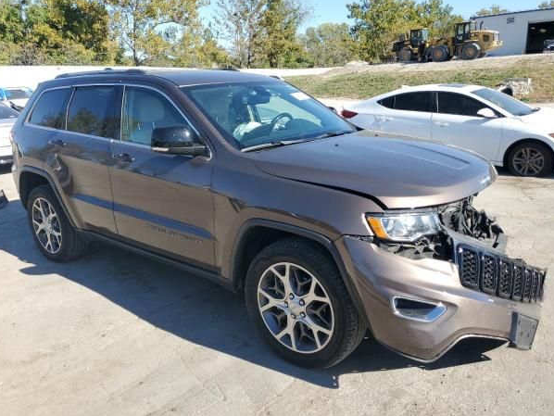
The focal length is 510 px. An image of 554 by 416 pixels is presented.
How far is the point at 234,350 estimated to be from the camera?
11.5ft

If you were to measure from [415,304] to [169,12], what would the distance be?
37.4 m

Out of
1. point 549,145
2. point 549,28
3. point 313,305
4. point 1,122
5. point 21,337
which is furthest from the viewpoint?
point 549,28

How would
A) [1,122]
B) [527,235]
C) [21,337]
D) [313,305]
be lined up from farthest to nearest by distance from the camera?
[1,122] → [527,235] → [21,337] → [313,305]

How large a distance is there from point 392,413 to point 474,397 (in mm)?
499

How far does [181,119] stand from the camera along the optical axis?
146 inches

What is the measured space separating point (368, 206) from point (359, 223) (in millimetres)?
104

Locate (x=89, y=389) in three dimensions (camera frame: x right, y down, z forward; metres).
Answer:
(-1.16, 1.12, 3.15)

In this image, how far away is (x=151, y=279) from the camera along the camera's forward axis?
4.74 metres

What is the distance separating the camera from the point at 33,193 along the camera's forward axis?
522 centimetres

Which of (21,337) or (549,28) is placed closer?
(21,337)

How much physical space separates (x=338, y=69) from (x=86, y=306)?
34548mm

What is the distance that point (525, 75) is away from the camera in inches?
892

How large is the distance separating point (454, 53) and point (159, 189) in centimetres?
3449

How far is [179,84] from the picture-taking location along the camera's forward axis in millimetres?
3859

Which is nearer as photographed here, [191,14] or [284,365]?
[284,365]

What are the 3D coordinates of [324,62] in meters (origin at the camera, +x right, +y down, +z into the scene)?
(5.79, -17.66, 62.58)

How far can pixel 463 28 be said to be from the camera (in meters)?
33.1

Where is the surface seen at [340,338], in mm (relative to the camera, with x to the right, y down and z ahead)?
(368, 758, 2981)

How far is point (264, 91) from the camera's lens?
424 centimetres

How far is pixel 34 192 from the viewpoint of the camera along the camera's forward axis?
5.20 meters

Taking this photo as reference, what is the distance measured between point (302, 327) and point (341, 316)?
35cm

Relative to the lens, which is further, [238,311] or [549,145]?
[549,145]
